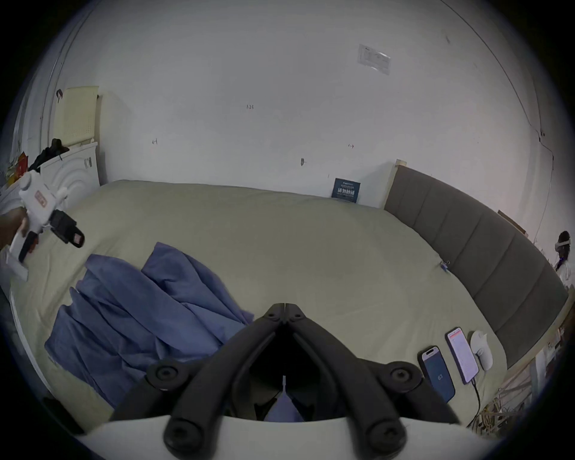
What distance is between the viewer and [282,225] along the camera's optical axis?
0.599 meters

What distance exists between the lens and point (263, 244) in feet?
1.598

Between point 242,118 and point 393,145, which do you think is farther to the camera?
point 393,145

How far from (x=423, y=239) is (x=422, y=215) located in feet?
0.404

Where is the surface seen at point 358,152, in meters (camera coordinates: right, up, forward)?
(0.431, 0.473, 0.914)

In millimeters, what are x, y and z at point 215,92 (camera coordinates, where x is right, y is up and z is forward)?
(-405, 778, 695)

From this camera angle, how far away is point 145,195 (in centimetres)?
67.2

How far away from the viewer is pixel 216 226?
1.744 ft

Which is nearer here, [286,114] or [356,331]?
[356,331]

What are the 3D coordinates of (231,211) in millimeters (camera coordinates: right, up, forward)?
(-217, 72, 638)

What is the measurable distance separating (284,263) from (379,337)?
0.284 m

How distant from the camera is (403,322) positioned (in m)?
0.291

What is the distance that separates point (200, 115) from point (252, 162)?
0.444 m

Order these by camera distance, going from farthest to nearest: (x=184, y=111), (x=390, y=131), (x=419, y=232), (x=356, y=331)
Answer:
(x=390, y=131)
(x=184, y=111)
(x=419, y=232)
(x=356, y=331)

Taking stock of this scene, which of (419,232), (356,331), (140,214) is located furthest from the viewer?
(419,232)

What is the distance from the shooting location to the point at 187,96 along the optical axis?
68.1 cm

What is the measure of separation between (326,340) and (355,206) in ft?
3.177

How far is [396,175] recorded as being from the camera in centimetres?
88.9

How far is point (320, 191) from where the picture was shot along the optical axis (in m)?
1.036

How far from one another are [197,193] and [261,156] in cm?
41.3

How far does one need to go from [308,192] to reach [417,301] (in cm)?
84.4

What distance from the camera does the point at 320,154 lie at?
0.920m

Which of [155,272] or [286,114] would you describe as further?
[286,114]
